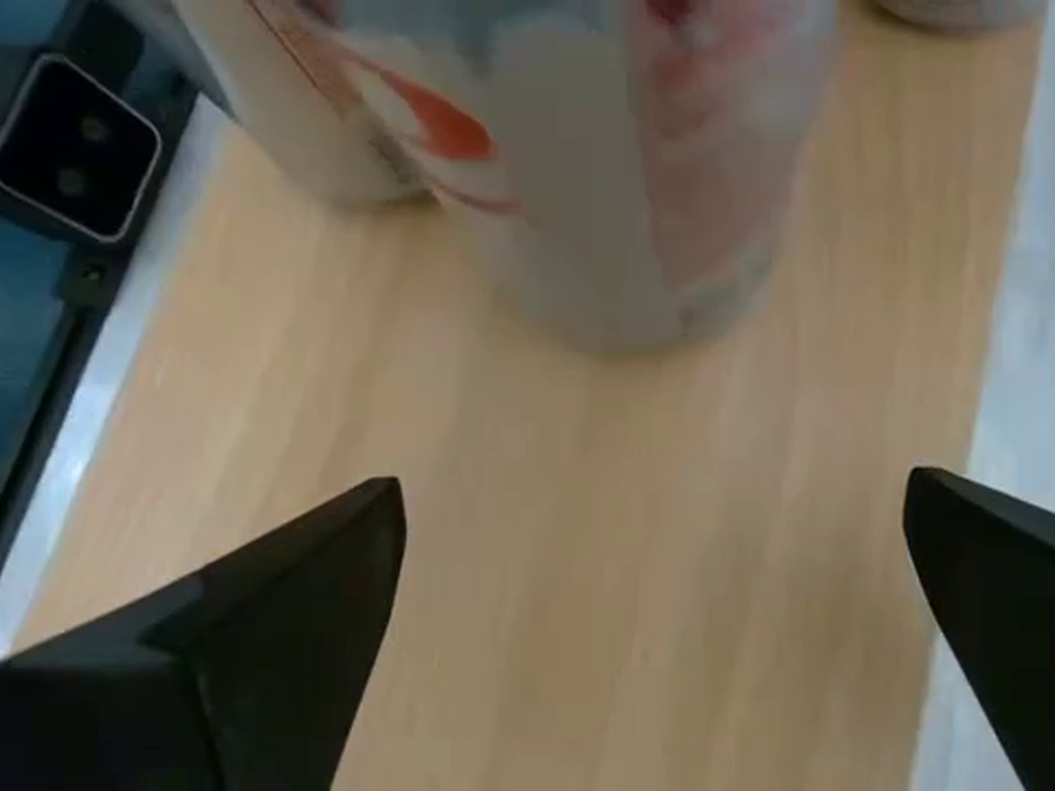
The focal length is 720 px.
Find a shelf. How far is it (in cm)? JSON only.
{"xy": [548, 484], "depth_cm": 15.7}
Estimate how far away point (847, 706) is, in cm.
13.9
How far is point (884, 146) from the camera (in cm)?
16.2
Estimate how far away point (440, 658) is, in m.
0.152
